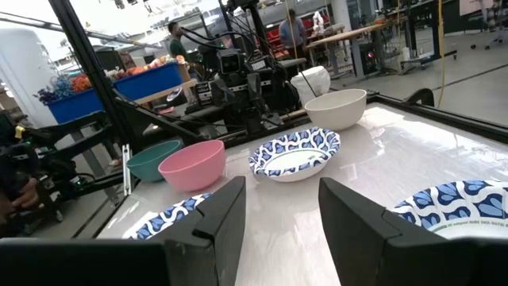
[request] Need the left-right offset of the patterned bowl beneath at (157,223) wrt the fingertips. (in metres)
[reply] Left 0.159m
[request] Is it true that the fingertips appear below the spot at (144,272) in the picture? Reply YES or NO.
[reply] NO
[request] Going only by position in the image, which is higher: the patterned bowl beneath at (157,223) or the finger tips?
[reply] The finger tips
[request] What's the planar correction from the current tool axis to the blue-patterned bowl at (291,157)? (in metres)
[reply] Right 0.063m; down 0.155m
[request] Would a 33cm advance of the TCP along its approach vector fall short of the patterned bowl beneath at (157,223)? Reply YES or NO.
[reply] NO
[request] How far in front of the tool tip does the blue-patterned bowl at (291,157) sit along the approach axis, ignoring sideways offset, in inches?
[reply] Around 15.4in
